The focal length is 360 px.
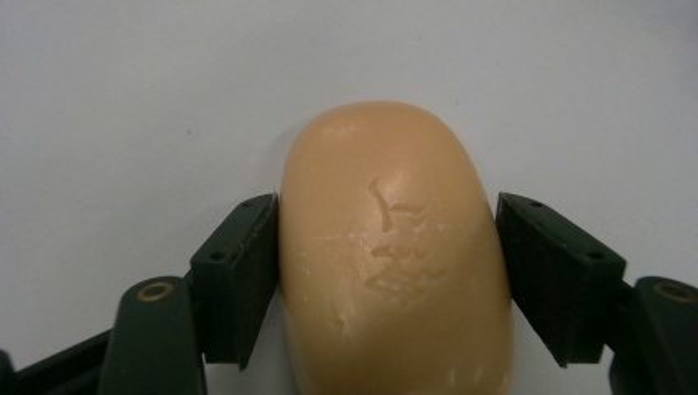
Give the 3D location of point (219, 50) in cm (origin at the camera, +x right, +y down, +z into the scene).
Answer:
(-4.7, -5.5, 13.2)

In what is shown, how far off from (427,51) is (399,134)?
2.49 inches

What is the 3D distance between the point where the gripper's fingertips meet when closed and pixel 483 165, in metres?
0.04

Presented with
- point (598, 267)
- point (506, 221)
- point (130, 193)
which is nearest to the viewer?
point (598, 267)

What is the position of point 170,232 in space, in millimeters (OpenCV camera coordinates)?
(-53, 11, 107)

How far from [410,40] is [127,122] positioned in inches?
4.19

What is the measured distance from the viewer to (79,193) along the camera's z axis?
0.11m

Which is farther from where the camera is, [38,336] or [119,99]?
[119,99]

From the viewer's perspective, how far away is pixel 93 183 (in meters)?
0.11

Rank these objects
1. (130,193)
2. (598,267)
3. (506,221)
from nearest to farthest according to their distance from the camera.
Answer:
(598,267) → (506,221) → (130,193)

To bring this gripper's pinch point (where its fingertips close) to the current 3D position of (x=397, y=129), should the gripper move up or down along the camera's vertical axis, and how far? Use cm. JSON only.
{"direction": "up", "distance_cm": 2.4}

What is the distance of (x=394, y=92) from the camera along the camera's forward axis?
0.421 ft

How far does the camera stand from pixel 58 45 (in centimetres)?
13.0

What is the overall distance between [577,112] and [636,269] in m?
0.06

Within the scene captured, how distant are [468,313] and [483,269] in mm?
11

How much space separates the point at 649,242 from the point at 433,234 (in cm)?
8.4

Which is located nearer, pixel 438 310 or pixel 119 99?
pixel 438 310

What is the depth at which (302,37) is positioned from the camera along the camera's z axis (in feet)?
0.45

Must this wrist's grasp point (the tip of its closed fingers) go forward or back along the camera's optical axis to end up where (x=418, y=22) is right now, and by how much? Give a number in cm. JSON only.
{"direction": "forward", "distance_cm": 2.9}

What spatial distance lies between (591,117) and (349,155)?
9.9cm

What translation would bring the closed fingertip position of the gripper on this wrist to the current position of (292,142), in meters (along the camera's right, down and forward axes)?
(-0.029, -0.025, 0.007)

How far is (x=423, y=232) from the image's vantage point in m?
0.08

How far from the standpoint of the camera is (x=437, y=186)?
0.08m

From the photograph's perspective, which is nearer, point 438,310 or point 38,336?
point 438,310

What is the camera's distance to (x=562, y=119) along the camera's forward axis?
0.418ft

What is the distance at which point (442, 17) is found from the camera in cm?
14.3

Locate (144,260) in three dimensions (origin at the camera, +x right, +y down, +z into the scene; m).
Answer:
(-0.059, 0.019, 0.104)
